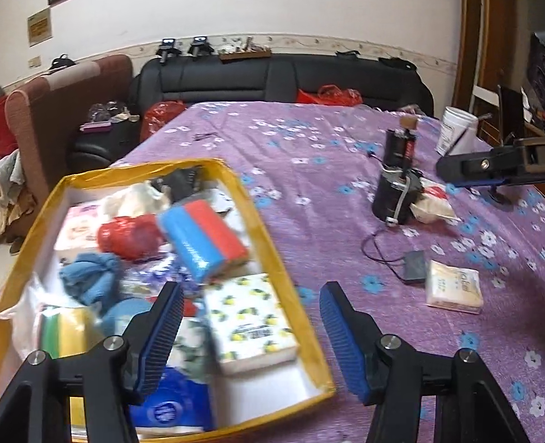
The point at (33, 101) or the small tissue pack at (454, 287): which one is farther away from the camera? the point at (33, 101)
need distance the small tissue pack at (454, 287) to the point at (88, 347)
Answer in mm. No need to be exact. 304 mm
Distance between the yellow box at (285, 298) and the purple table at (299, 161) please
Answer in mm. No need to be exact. 305 mm
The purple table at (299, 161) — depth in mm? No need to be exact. 461 mm
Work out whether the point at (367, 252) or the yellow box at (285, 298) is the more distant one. the point at (367, 252)
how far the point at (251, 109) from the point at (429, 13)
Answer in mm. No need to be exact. 1743 mm
